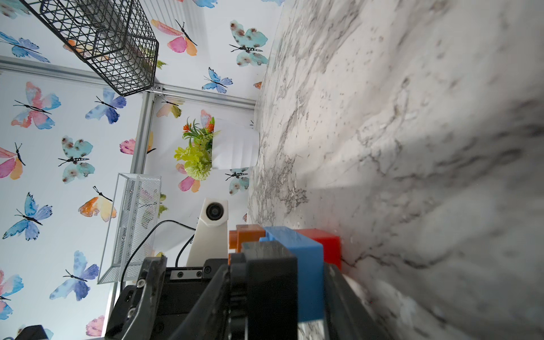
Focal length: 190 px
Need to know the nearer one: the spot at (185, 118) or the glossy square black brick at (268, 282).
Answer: glossy square black brick at (268, 282)
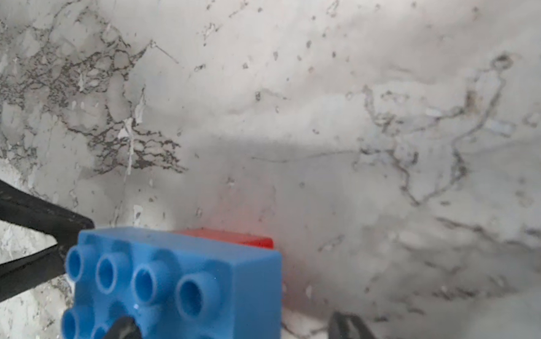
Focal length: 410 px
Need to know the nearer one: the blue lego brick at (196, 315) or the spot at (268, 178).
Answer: blue lego brick at (196, 315)
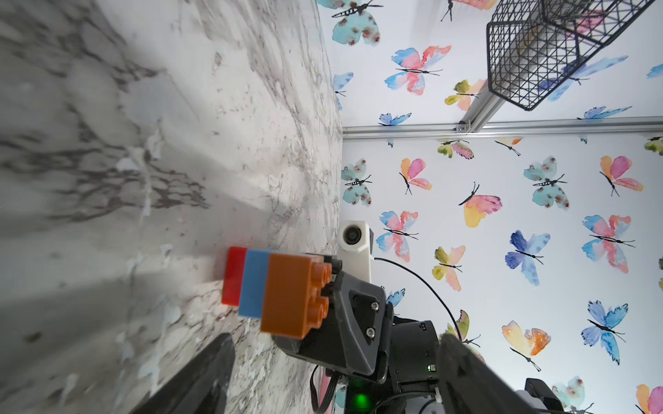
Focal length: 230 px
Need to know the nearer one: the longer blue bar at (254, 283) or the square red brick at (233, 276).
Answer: longer blue bar
